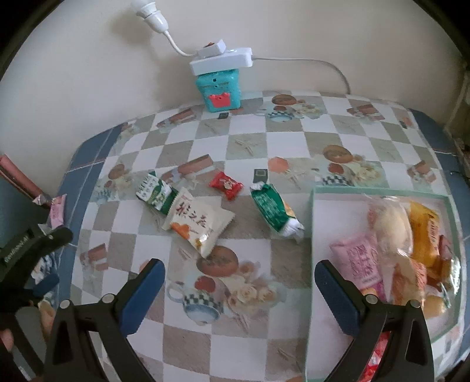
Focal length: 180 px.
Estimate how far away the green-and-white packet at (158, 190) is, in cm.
24.8
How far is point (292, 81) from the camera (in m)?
0.322
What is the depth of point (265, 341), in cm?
16.0
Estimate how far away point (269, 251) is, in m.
0.206
